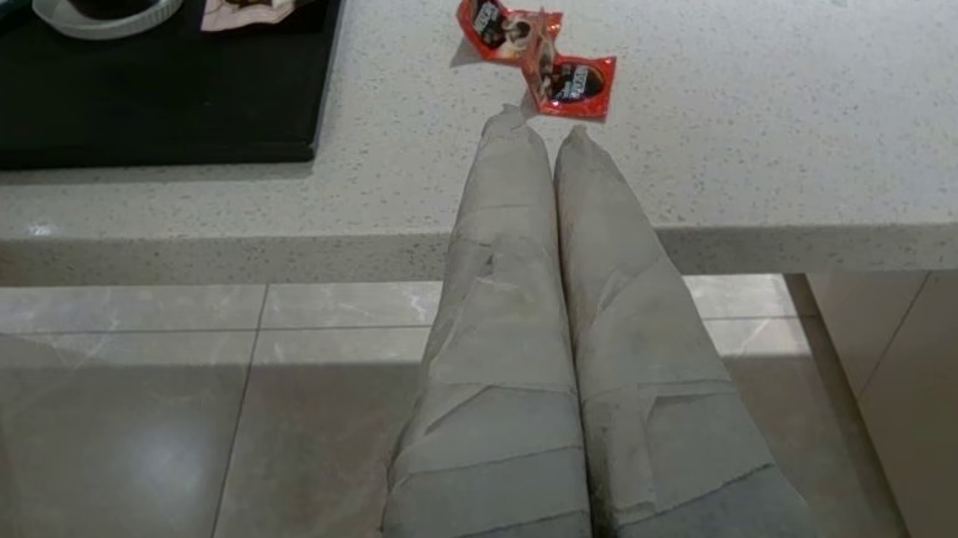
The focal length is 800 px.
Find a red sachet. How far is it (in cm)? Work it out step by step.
Location: (569, 79)
Opposite edges: (521, 66), (610, 95)
Size in pixels = sqrt((610 - 521)^2 + (95 - 66)^2) = 94 px
Actual size: about 6.1 cm
Depth = focal length * actual size / size in pixels = 800 * 6.1 / 94 = 51.9 cm
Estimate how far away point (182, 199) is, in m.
0.43
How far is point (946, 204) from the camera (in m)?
0.42
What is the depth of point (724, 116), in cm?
46.9
